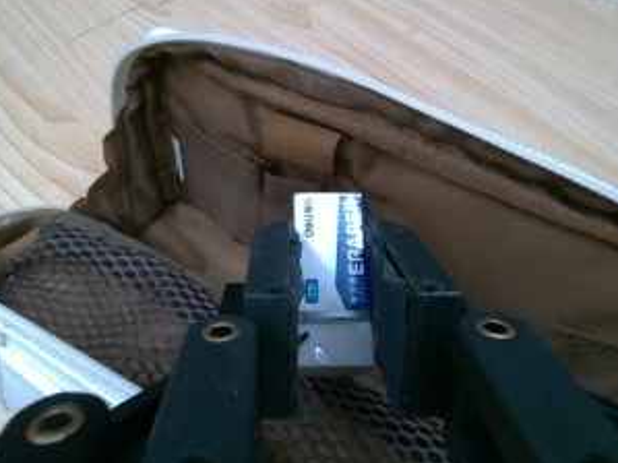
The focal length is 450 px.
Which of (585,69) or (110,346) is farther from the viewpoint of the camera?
(585,69)

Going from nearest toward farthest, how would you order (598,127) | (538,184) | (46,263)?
1. (538,184)
2. (46,263)
3. (598,127)

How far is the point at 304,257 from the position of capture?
0.339 feet

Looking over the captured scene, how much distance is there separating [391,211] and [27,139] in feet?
0.697

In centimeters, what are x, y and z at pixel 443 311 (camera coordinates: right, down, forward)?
(2.2, 1.3, 7.3)

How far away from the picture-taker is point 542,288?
130 mm

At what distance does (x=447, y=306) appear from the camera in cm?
7.3

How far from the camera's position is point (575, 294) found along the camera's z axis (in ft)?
0.414

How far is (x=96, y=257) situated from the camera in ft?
0.455

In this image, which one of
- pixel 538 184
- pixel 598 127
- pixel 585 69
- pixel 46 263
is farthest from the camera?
pixel 585 69

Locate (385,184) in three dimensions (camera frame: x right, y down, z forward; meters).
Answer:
(0.023, -0.014, 0.139)

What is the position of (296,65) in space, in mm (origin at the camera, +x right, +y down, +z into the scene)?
(-3, -45, 122)

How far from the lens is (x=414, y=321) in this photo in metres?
0.074

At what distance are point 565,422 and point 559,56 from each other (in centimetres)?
30.0

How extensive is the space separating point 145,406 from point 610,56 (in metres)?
0.340

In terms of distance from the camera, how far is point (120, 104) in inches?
6.30

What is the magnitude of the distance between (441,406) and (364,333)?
0.021m

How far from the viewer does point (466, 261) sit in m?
0.139

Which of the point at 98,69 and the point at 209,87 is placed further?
the point at 98,69

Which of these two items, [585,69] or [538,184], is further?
[585,69]

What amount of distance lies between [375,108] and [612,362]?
0.333 ft

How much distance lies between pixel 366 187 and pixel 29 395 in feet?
0.349

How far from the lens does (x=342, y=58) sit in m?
0.282
